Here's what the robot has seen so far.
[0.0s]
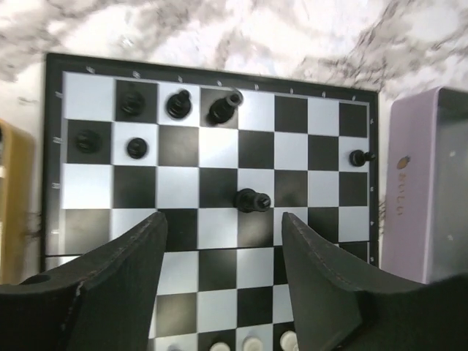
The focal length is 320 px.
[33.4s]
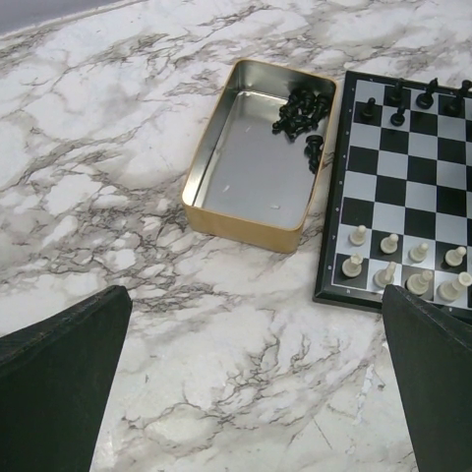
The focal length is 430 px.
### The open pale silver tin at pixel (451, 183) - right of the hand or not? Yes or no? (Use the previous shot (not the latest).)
Yes

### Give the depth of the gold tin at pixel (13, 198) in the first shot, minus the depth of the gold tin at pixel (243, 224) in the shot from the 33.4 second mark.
-19.6 centimeters

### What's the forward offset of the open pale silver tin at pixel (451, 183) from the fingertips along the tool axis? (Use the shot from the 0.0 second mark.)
About 13.3 centimeters

